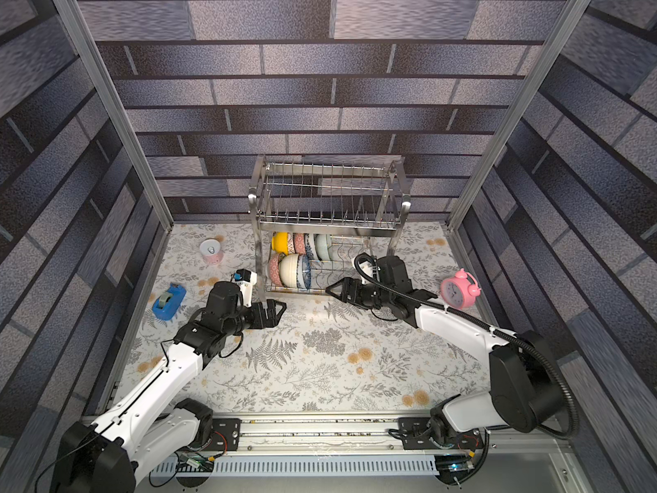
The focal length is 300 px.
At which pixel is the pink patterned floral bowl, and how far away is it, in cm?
(274, 262), 94.3 cm
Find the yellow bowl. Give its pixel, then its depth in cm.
(279, 240), 102.4 cm
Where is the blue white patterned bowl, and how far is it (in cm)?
(313, 243), 99.9 cm
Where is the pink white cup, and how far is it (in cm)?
(210, 248), 107.7 cm
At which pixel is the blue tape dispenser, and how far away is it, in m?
(171, 301), 0.961 m
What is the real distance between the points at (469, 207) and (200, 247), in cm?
105.1
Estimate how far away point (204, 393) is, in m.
0.823
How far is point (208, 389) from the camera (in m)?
0.831
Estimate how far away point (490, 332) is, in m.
0.490
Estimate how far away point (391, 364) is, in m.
0.875
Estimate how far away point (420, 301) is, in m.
0.610
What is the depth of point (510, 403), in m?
0.449
